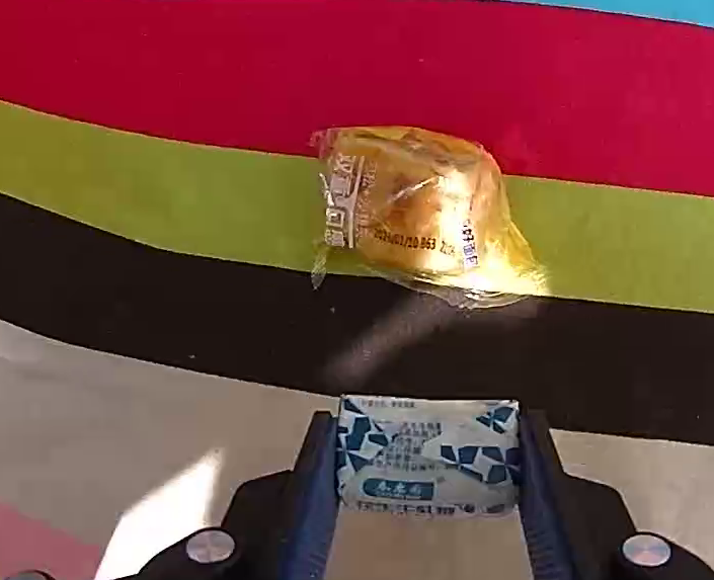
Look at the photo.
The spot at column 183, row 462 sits 0.163 m from the camera.
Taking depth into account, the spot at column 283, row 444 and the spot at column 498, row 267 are 0.079 m apart.
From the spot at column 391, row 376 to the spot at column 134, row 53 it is 0.174 m.
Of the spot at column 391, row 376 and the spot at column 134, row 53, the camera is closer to the spot at column 391, row 376.
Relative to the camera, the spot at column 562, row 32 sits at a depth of 0.197 m.
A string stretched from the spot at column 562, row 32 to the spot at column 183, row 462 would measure 0.184 m.
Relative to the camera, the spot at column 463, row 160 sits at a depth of 0.170 m.
